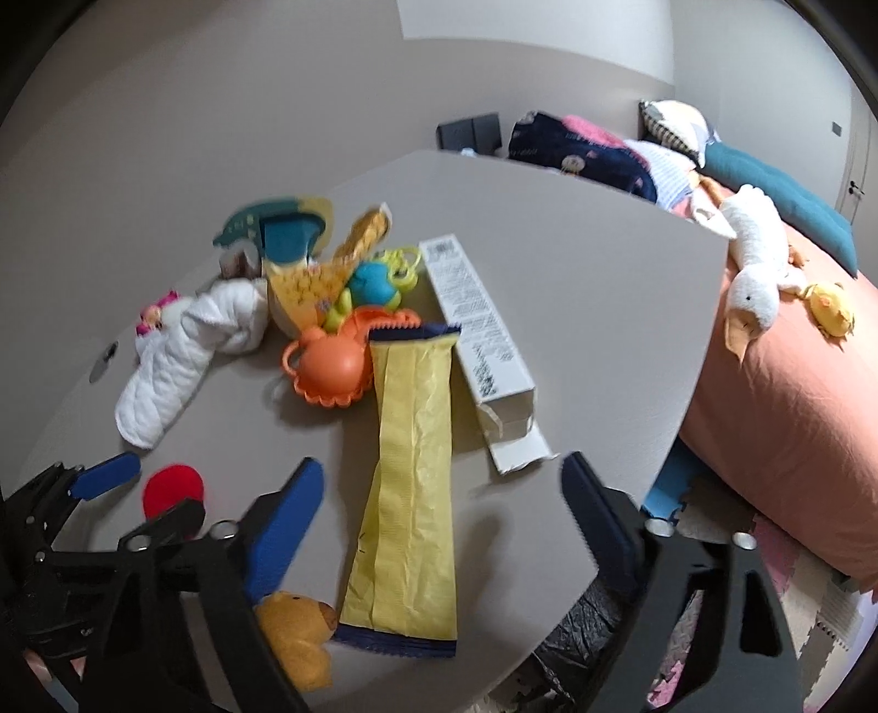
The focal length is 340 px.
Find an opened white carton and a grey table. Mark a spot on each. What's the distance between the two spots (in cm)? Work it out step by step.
Opened white carton: pixel (478, 335), depth ≈ 16.2 cm
Grey table: pixel (577, 275), depth ≈ 22.4 cm
Offset in the image plane ≈ 9.6 cm
Depth offset = 22.4 - 16.2 = 6.2 cm
Distance = √(offset in the image plane² + depth offset²) = √(9.6² + 6.2²) = 11.4 cm
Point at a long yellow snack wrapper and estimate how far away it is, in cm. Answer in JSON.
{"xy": [412, 472], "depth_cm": 12.1}
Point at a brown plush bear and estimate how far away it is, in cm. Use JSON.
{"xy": [297, 637], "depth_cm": 8.5}
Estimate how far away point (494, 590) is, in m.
0.112
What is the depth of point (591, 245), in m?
0.247
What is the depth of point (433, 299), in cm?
20.5
